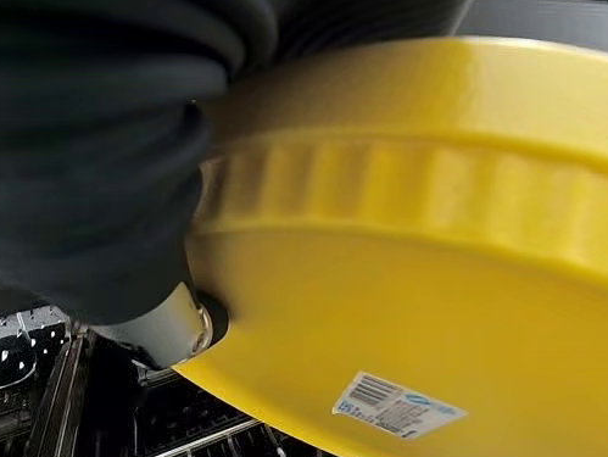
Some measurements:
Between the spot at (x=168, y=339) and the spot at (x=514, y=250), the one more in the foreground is the spot at (x=514, y=250).
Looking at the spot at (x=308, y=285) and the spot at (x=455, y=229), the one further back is the spot at (x=308, y=285).
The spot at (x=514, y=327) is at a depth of 10 cm.
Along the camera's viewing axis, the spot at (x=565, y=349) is 10 cm out.
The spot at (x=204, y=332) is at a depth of 11 cm.
